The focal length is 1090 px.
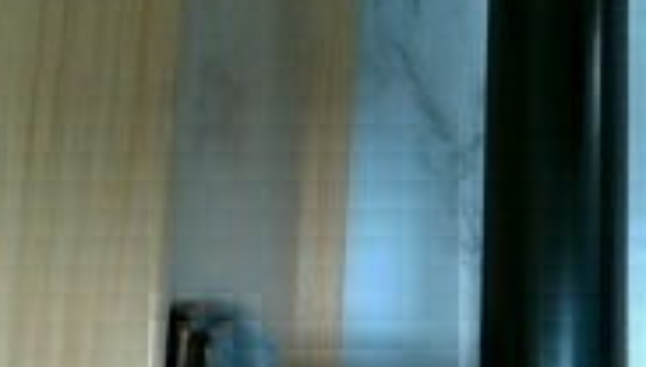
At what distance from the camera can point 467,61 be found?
250 millimetres

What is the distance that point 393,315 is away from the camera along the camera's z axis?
246mm

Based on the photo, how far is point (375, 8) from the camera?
256 mm

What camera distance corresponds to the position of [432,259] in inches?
9.69

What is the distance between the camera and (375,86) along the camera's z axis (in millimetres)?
253

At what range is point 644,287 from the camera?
0.775 feet

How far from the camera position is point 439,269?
24.6cm

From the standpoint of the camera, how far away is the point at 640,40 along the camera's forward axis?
24.4 cm

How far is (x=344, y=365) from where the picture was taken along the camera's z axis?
247 mm
